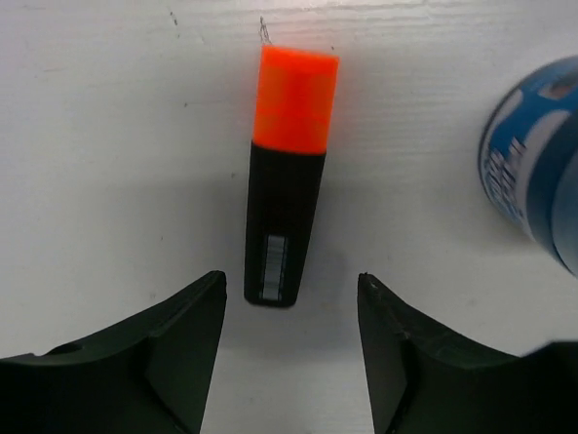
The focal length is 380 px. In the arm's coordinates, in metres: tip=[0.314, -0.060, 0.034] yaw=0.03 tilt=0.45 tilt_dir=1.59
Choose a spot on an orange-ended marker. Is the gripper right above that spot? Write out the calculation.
Orange-ended marker: at (296, 78)
Going straight down, the gripper lands at: (290, 273)
Error right in the picture ~ 0.003 m
Error up in the picture ~ 0.074 m
Picture right, in the arm's axes = (cos(yaw), sin(yaw)) = (cos(0.03), sin(0.03)) = (1.000, 0.030)
Picture up, in the arm's axes = (-sin(yaw), cos(yaw)) = (-0.030, 1.000)
Move = error right * picture right + error up * picture up = 0.003 * (1.000, 0.030) + 0.074 * (-0.030, 1.000) = (0.001, 0.074) m
Goal = tip + move = (0.314, -0.060) + (0.001, 0.074) = (0.315, 0.014) m
Distance to move = sqrt(0.001**2 + 0.074**2) = 0.074 m
Lined up (within 0.02 m)? 0.074 >= 0.02, so no
